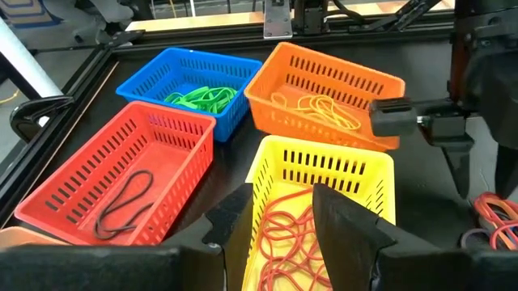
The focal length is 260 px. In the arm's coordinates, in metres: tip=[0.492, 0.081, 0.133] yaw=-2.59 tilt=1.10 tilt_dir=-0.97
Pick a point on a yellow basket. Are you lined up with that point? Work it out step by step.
Yellow basket: at (330, 168)
Where the gripper would land, going straight down: (291, 286)
Gap right in the image ~ 0.045 m
Gap up in the image ~ 0.093 m
Image right, in the arm's axes = (cos(yaw), sin(yaw)) = (cos(-2.59), sin(-2.59)) = (-0.852, -0.524)
Image up, in the arm's axes = (-sin(yaw), cos(yaw)) = (0.524, -0.852)
Move = gap right * image right + gap up * image up = 0.045 * (-0.852, -0.524) + 0.093 * (0.524, -0.852) = (0.010, -0.103) m
Target = tip + move = (0.492, 0.081) + (0.010, -0.103) = (0.502, -0.022) m
Length of the move = sqrt(0.010**2 + (-0.103)**2) = 0.103 m
Lined up (within 0.02 m)? 0.103 >= 0.02, so no
